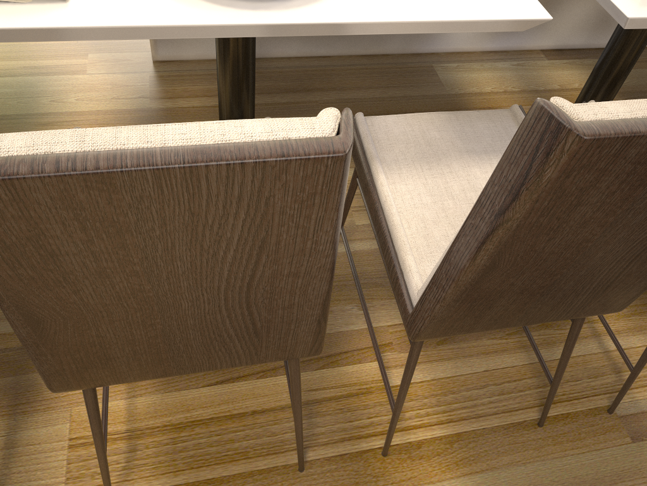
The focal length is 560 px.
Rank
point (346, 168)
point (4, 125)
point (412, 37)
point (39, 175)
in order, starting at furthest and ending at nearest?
1. point (412, 37)
2. point (4, 125)
3. point (346, 168)
4. point (39, 175)

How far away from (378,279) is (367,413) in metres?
0.37

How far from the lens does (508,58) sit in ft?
7.51

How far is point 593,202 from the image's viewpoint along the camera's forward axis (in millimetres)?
646

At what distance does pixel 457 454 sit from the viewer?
1228 millimetres

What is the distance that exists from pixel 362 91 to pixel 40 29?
4.49ft

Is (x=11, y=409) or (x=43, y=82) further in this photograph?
(x=43, y=82)

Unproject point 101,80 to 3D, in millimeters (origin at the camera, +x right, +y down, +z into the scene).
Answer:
(-766, -480, 1932)

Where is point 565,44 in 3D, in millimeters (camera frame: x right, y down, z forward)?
(1020, -735, 2356)

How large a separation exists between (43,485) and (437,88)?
1.73m

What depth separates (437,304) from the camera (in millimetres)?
834

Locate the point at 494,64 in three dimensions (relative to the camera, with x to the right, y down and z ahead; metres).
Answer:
(0.69, -0.62, 2.25)

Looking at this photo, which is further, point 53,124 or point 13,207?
point 53,124

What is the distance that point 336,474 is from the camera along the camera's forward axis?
117 cm

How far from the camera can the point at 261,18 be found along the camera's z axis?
88 centimetres

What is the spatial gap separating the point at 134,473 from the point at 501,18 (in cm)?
111

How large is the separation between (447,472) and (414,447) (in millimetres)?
83

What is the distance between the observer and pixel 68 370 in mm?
756

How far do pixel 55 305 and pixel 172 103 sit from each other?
54.8 inches

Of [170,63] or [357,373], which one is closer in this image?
[357,373]

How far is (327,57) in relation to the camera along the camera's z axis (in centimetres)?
216

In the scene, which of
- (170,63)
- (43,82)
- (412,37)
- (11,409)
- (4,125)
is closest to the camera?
(11,409)

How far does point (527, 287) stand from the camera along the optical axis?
0.83 meters
